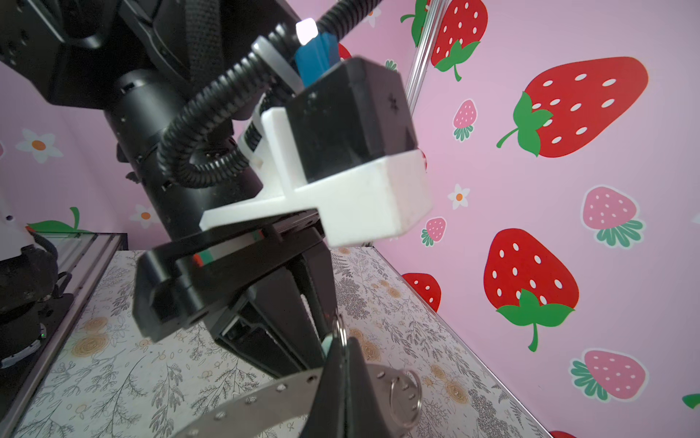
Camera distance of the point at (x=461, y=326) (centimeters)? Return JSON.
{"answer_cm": 61.7}
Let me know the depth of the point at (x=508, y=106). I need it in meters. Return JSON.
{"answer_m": 0.554}
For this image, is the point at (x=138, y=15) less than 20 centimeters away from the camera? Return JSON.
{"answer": true}
